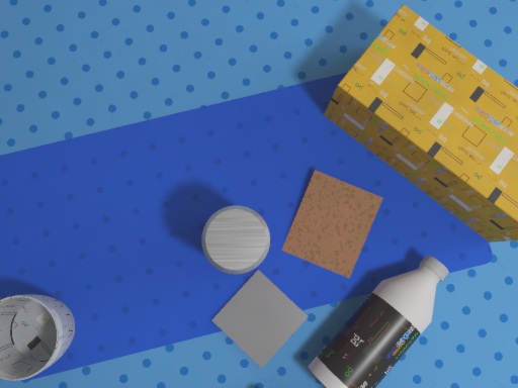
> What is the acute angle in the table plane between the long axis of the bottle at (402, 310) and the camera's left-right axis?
48°.
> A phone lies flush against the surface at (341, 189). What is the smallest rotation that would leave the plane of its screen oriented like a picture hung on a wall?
81°.
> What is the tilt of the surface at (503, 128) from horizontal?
0°.
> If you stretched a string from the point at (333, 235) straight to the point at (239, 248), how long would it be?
6.3in.
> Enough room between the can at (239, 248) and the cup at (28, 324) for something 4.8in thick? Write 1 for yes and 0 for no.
1
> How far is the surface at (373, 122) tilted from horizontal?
90°.
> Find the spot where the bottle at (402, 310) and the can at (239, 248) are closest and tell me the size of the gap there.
4.5in.
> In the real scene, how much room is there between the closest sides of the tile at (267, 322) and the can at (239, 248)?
0.2in.
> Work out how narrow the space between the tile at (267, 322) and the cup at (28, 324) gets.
6.2in.
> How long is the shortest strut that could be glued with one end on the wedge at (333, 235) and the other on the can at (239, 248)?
0.7in.
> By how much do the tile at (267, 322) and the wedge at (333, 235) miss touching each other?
1.4in.
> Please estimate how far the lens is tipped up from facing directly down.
7°.
